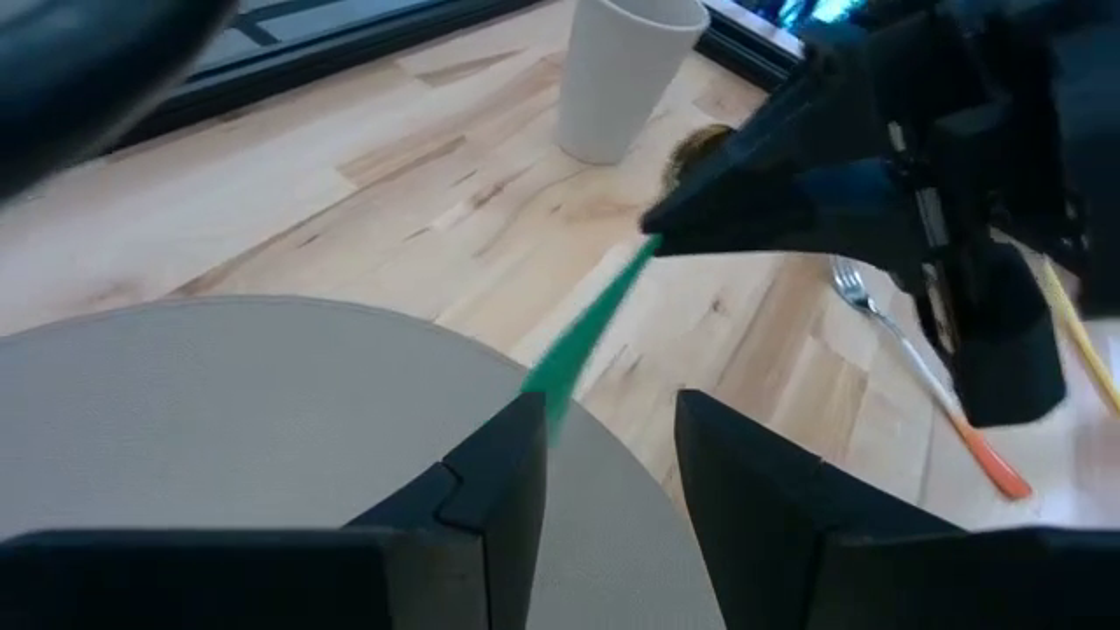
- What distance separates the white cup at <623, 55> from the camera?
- approximately 34.3 centimetres
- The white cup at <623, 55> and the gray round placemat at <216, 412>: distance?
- approximately 29.0 centimetres
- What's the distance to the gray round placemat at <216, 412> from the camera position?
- approximately 22.7 centimetres
